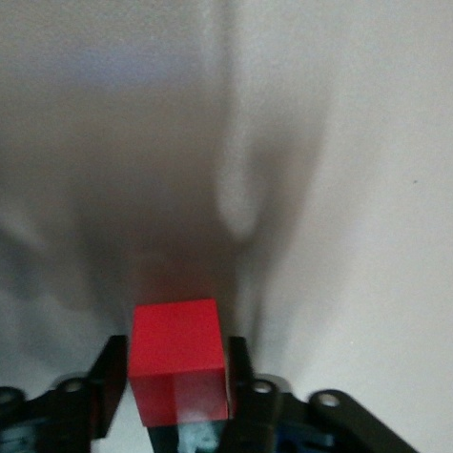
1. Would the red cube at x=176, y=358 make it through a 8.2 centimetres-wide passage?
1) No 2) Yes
2
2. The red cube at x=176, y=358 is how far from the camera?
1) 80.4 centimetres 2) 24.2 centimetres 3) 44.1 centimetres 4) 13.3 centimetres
4
